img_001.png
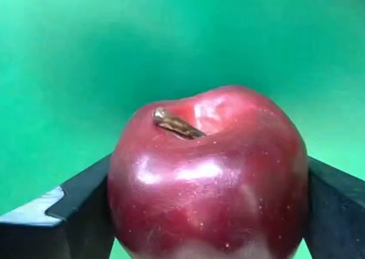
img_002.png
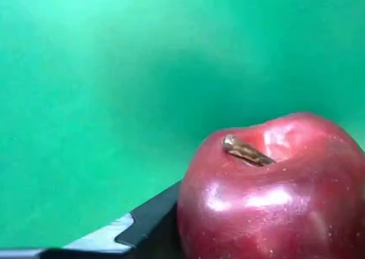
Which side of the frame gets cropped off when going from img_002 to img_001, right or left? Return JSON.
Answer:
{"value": "left"}
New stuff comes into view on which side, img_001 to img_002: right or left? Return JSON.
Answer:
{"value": "left"}
